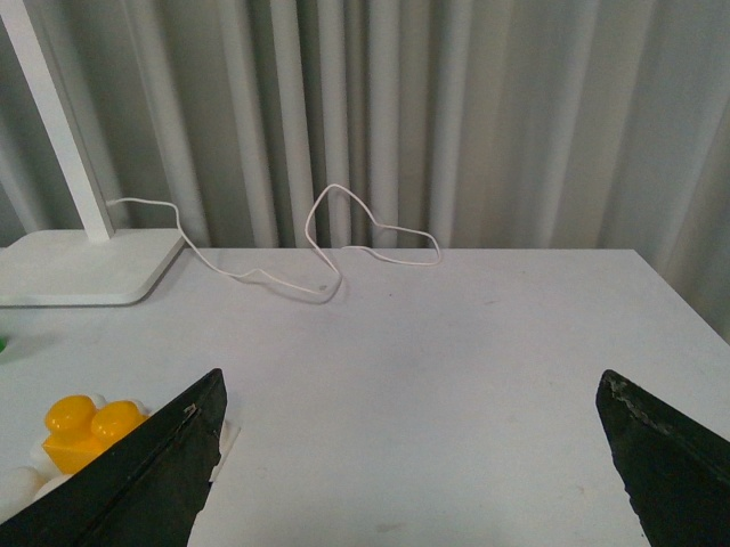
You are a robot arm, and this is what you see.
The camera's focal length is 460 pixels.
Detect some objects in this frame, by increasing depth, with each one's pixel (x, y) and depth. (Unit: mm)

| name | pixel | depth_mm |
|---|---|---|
| yellow toy block | [80, 432] | 282 |
| white lamp | [96, 264] | 531 |

